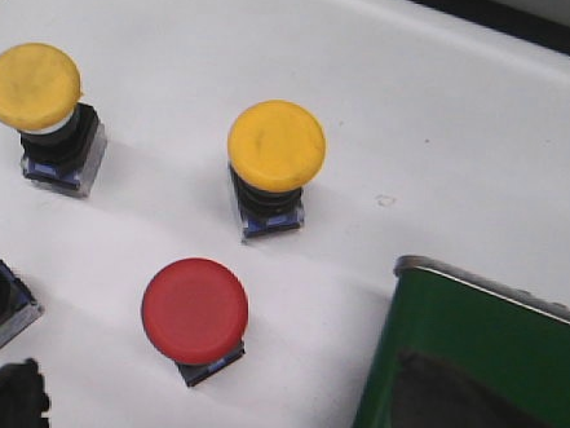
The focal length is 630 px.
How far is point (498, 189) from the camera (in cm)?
31.9
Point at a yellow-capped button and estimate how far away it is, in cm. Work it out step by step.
Pixel: (31, 82)
Edges: (13, 125), (52, 47)
Size in the image = √((52 - 13)² + (125 - 47)²) = 87 px
Real size ≈ 3.6 cm
Distance from the camera = focal length × real size / size in the image = 630 × 3.6 / 87 = 26.1 cm
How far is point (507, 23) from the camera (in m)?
0.346
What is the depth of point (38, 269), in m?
0.304
